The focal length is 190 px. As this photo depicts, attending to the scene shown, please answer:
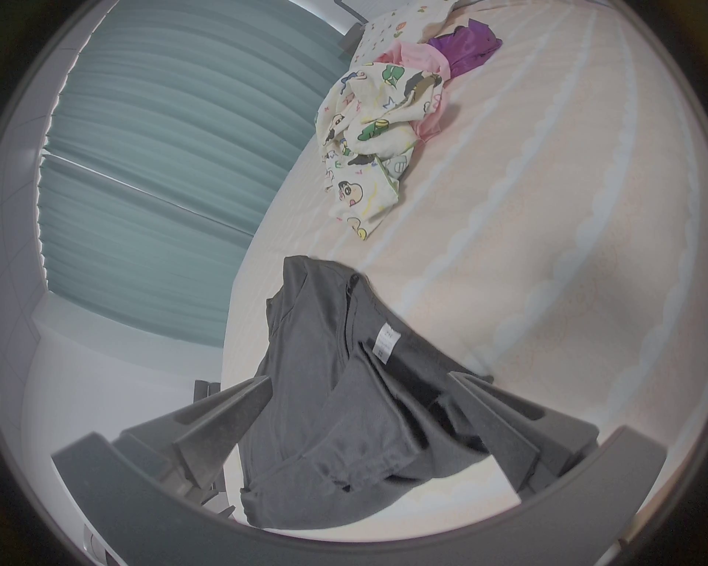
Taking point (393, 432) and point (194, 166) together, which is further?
point (194, 166)

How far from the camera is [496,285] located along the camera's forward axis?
0.370ft

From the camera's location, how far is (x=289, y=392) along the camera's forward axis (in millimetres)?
256

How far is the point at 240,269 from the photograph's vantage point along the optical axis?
3.955ft

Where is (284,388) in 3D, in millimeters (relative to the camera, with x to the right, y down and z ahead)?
(-110, 167, 270)

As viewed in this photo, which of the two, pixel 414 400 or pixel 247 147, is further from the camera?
pixel 247 147

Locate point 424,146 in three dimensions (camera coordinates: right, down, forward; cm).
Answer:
(9.1, -17.6, 20.6)

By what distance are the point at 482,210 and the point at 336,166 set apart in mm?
198

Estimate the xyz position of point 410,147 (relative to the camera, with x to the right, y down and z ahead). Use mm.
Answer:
(66, -158, 188)

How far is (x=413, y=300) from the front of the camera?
161 mm

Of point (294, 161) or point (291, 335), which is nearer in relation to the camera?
point (291, 335)

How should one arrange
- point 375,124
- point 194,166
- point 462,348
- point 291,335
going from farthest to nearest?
point 194,166 > point 291,335 > point 375,124 > point 462,348

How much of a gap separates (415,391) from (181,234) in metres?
1.914

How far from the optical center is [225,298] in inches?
70.89

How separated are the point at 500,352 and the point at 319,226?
0.338m

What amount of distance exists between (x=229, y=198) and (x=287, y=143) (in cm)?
60.1

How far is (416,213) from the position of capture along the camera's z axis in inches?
7.39

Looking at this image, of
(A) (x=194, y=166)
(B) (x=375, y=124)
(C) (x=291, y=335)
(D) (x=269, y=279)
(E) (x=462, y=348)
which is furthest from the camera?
(A) (x=194, y=166)

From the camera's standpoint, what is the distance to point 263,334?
41.9cm

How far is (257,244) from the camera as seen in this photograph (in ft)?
3.051

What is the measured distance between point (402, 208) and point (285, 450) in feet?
1.202

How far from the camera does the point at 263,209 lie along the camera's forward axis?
1408 mm

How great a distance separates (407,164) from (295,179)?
2.261 feet
